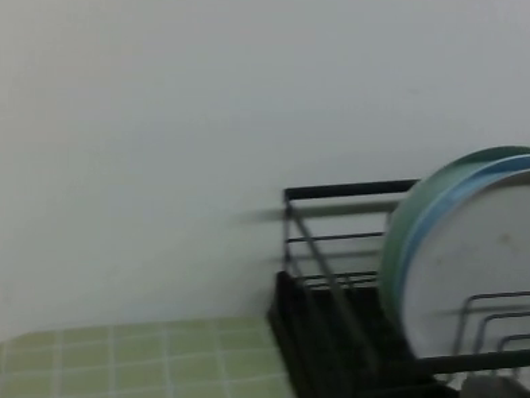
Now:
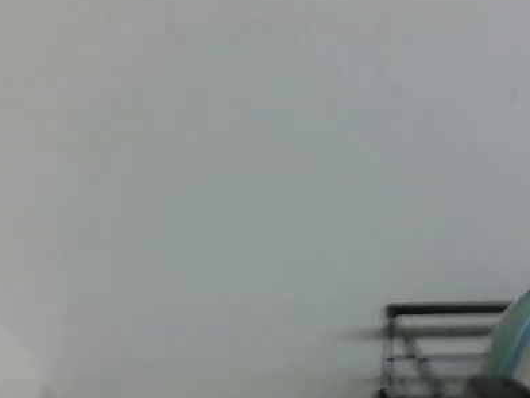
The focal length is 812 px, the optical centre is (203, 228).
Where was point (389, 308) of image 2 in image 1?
[285, 193]
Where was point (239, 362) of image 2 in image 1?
[136, 255]
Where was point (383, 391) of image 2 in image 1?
[286, 273]
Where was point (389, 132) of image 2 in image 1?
[287, 6]
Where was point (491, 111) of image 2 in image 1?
out of view
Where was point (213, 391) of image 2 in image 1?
[111, 286]
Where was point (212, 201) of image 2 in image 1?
[97, 88]
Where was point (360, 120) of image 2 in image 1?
out of view
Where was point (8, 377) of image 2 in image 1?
out of view
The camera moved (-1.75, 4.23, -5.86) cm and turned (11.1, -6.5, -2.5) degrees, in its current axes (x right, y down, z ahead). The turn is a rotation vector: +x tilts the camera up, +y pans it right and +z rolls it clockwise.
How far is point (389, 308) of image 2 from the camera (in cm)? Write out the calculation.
In image 1: (285, 193)
Lens distortion: small
Corrected for the turn = (285, 193) rotated by (-11.1, 6.5, 2.5) degrees = (379, 358)
Parallax in y = 358 - 308 = 50 px
Pixels from centre = 358 - 228 = 130 px
Depth = (focal length * move down - pixels from centre * move ahead) / parallax = (812 * 4.23 - 130 * (-5.86)) / 50 = (3434.76 - (-761.8)) / 50 = 4196.56 / 50 = 83.9 cm
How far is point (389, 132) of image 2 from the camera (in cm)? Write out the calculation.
In image 1: (287, 6)
Lens distortion: small
Corrected for the turn = (287, 6) rotated by (-11.1, 6.5, 2.5) degrees = (384, 172)
Parallax in y = 172 - 132 = 40 px
Pixels from centre = 172 - 228 = -56 px
Depth = (focal length * move down - pixels from centre * move ahead) / parallax = (812 * 4.23 - (-56) * (-5.86)) / 40 = (3434.76 - 328.16) / 40 = 3106.6 / 40 = 77.7 cm
